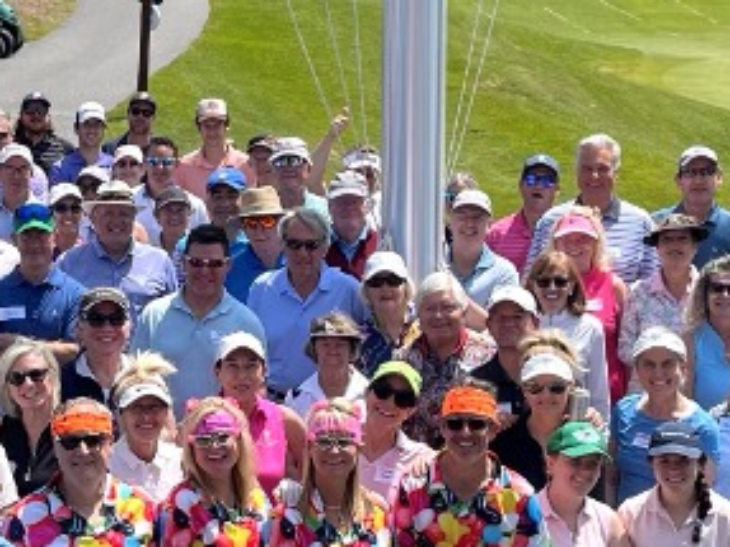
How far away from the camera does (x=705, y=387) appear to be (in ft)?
31.5

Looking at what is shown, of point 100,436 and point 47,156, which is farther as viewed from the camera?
point 47,156

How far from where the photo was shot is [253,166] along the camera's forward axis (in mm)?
13070

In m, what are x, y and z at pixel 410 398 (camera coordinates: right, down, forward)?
(0.13, 0.37, 7.93)

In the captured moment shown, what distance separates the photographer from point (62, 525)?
728 centimetres

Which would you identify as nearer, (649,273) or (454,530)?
(454,530)

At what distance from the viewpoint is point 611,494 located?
348 inches

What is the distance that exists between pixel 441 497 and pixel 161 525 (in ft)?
2.64

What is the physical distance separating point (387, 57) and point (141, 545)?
9.76 feet

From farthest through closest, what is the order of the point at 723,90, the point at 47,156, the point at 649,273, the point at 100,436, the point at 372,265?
the point at 723,90
the point at 47,156
the point at 649,273
the point at 372,265
the point at 100,436

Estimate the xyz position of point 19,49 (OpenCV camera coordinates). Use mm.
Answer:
(-3842, -2499, 29639)

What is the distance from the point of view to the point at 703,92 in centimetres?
3591

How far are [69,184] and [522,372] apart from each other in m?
3.45

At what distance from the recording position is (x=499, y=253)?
11.8 metres

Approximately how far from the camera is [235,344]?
8.09 m

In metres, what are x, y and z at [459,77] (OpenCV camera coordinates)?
(1.10, -2.32, 32.04)

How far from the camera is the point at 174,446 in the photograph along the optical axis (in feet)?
26.0

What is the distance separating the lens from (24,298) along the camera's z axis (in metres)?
9.46

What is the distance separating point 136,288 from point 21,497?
2393 mm

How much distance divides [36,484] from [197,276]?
5.10ft

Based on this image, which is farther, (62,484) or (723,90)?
(723,90)

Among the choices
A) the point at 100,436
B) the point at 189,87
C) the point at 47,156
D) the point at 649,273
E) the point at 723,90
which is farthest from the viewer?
the point at 723,90

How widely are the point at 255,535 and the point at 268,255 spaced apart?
299 centimetres
